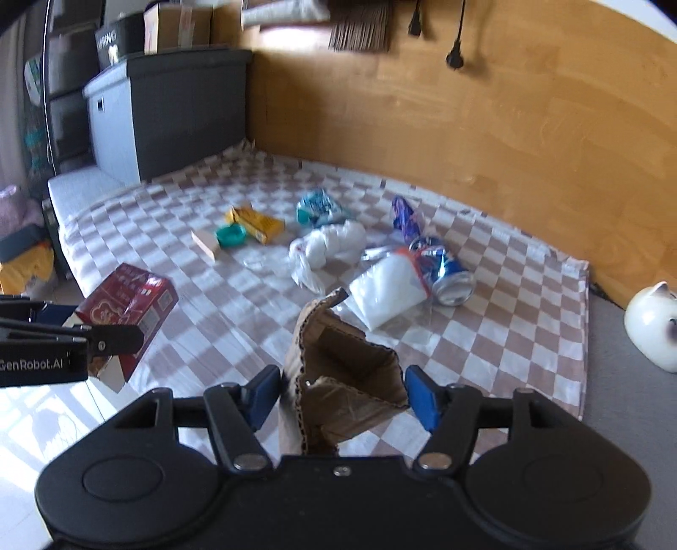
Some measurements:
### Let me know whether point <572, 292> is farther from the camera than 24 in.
no

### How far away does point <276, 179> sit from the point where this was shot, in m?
0.714 m

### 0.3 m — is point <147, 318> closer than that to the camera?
yes

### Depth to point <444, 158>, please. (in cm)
56.7 cm

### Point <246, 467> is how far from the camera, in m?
0.053 m

